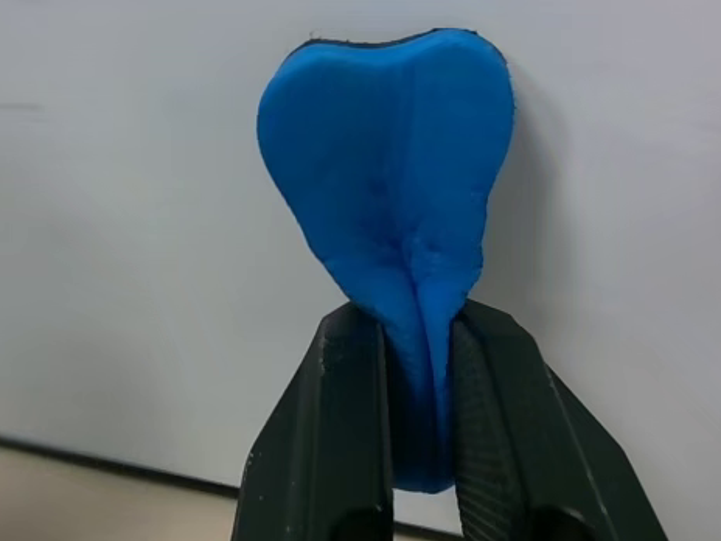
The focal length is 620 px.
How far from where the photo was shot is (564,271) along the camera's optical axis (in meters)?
0.101

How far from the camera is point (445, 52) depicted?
0.076 m

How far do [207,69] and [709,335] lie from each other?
9.3 centimetres

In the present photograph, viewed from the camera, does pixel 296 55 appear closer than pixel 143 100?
Yes

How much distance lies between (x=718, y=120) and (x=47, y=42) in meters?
0.102

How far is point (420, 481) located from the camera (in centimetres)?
8.8

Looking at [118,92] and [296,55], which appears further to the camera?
[118,92]

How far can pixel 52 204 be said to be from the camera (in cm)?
11.1

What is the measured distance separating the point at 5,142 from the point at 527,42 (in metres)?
0.089

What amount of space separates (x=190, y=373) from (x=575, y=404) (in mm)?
82

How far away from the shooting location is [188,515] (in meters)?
0.149

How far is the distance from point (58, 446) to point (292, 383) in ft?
0.354

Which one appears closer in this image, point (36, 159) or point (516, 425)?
point (516, 425)

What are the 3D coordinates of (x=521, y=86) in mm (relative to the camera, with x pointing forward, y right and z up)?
(89, 23, 27)

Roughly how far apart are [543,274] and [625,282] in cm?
1.3

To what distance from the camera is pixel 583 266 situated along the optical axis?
0.330ft

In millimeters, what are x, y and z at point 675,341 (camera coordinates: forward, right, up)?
(106, 53, -12)

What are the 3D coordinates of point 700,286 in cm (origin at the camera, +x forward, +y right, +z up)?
(10.0, 5.5, -0.3)

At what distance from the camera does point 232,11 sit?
3.50 inches

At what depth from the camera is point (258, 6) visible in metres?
0.088

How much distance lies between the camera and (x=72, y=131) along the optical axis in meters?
0.102
